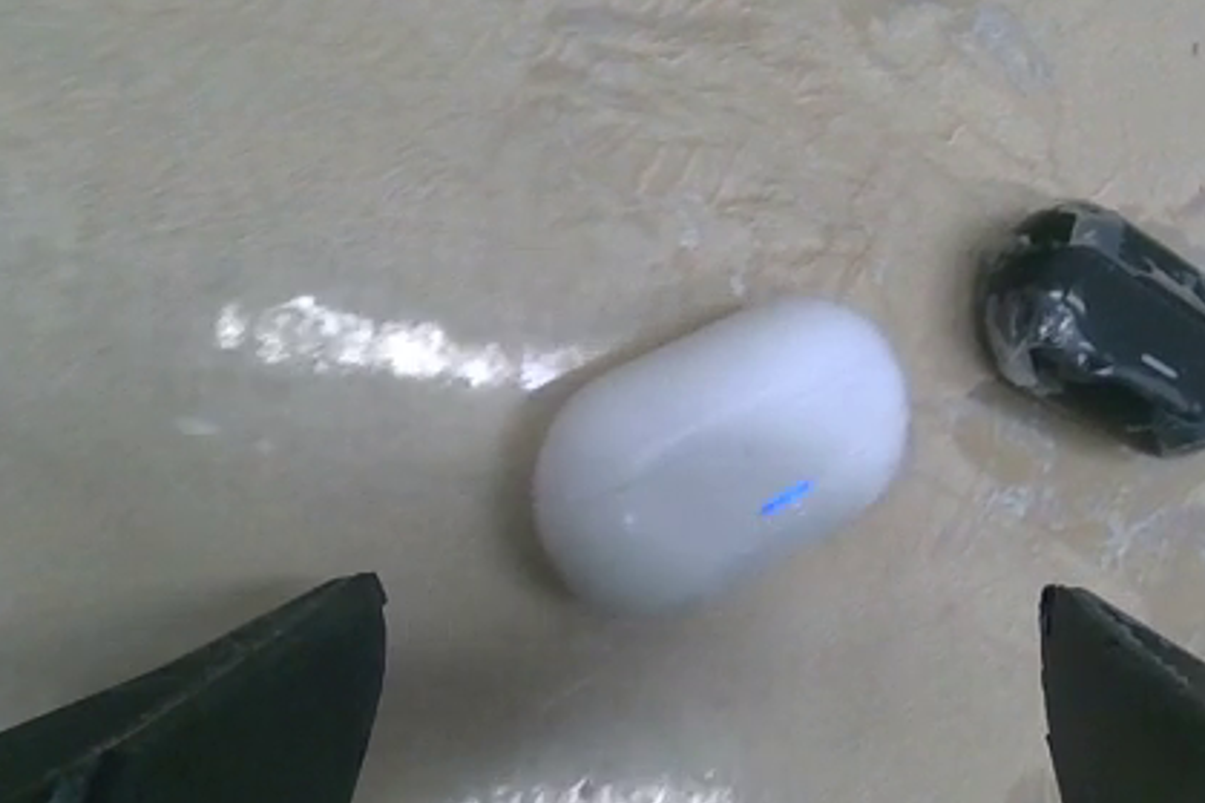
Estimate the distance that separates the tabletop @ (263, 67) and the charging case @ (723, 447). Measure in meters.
0.087 m

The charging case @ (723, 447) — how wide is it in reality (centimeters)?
3.7 cm

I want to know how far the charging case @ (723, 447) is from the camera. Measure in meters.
0.170 m

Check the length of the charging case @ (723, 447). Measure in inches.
2.5 in

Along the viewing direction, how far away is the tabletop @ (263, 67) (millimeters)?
161 mm

